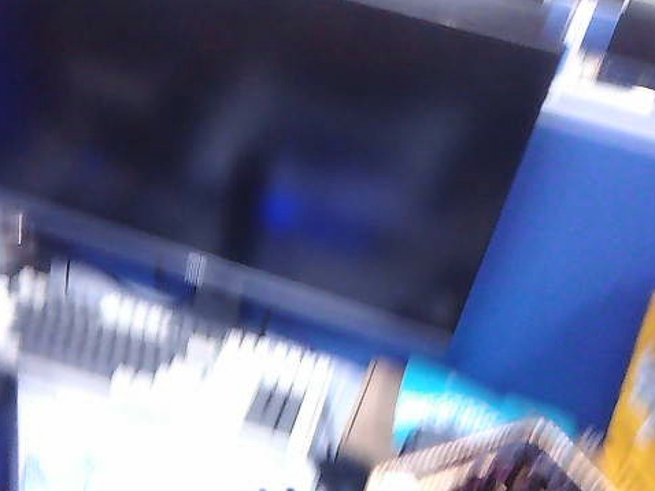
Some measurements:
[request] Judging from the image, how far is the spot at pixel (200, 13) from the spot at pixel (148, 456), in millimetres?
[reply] approximately 470mm
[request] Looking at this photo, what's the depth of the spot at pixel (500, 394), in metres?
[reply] approximately 0.834m
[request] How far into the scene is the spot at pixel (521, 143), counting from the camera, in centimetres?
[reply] approximately 57.4cm
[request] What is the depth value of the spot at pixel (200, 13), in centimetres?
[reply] approximately 60.4cm
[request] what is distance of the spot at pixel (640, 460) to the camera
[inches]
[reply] approximately 27.6in
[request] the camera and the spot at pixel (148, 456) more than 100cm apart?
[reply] no
